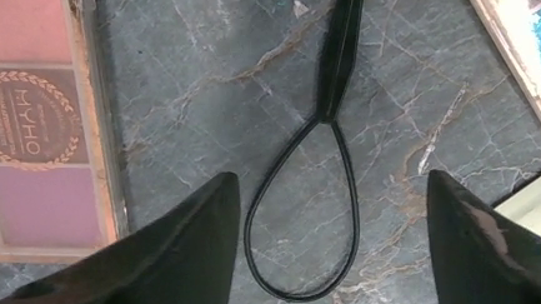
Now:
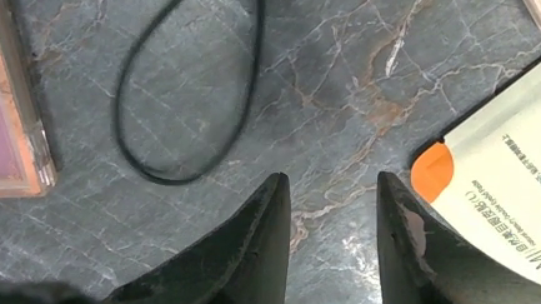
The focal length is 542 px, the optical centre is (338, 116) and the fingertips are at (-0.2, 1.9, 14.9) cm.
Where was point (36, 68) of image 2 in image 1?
[124, 156]
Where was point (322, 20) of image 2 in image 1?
[366, 127]
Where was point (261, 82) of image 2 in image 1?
[311, 175]
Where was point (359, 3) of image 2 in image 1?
[397, 114]
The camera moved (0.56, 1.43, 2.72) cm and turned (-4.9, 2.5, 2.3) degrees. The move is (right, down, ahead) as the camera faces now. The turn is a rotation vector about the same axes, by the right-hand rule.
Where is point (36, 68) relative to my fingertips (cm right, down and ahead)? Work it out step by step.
In image 1: (124, 156)
Lens distortion: small
With the camera's turn undone = (124, 156) rotated by (4.9, -2.5, -2.3) degrees = (98, 119)
Disparity in x = 98 - 36 = 62 px
Pixels from centre = 98 - 338 = -240 px
Depth = (focal length · move right - pixels from centre · move ahead) / disparity = (542 · 0.56 - (-240) · 2.72) / 62 = (303.52 - (-652.8)) / 62 = 956.32 / 62 = 15.4 cm
Right of the camera = (x - centre x) · depth / focal length = (36 - 338) · 15.4 / 542 = -8.6 cm
Down from the camera = (y - centre y) · depth / focal length = (68 - 116) · 15.4 / 542 = -1.4 cm
Offset = (right, down, depth) - fingertips = (-8.6, -1.4, 15.4) - (-0.2, 1.9, 14.9) = (-8.4, -3.3, 0.5) cm
Would closing now pinch that exact spot? no
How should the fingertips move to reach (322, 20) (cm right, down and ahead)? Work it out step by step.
In image 1: (366, 127)
Lens distortion: small
With the camera's turn undone = (366, 127) rotated by (4.9, -2.5, -2.3) degrees = (342, 80)
Disparity in y = 80 - 20 = 60 px
Pixels from centre = 80 - 116 = -36 px
Depth = (focal length · move down - pixels from centre · move ahead) / disparity = (542 · 1.43 - (-36) · 2.72) / 60 = (775.06 - (-97.92)) / 60 = 872.98 / 60 = 14.5 cm
Right of the camera = (x - centre x) · depth / focal length = (322 - 338) · 14.5 / 542 = -0.4 cm
Down from the camera = (y - centre y) · depth / focal length = (20 - 116) · 14.5 / 542 = -2.6 cm
Offset = (right, down, depth) - fingertips = (-0.4, -2.6, 14.5) - (-0.2, 1.9, 14.9) = (-0.2, -4.5, -0.4) cm
Would closing now pinch that exact spot? no
